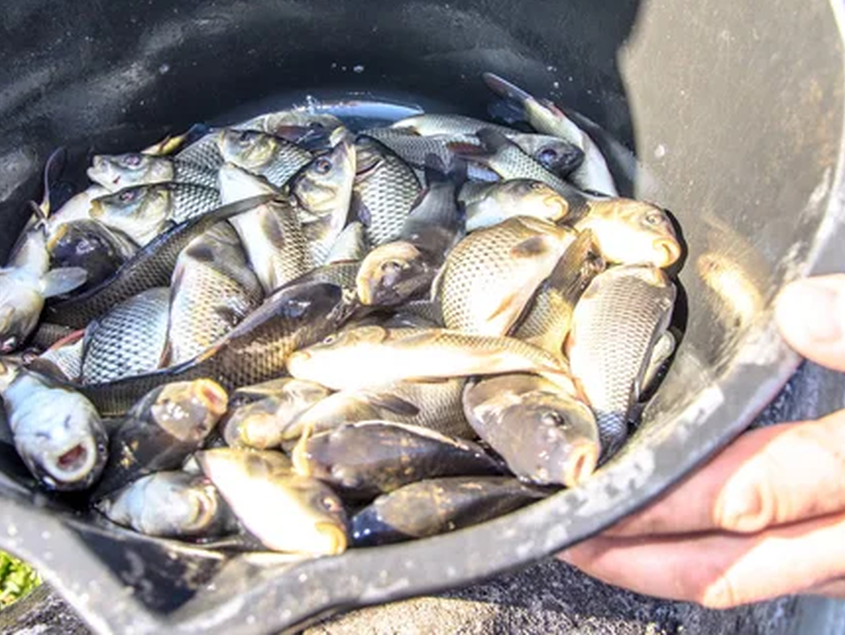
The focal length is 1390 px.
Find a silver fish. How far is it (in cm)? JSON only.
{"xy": [417, 358], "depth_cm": 43.4}
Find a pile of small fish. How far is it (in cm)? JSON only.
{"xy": [329, 329], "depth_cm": 46.5}
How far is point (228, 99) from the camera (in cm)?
60.8
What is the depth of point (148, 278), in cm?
51.6
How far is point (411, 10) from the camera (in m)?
0.581
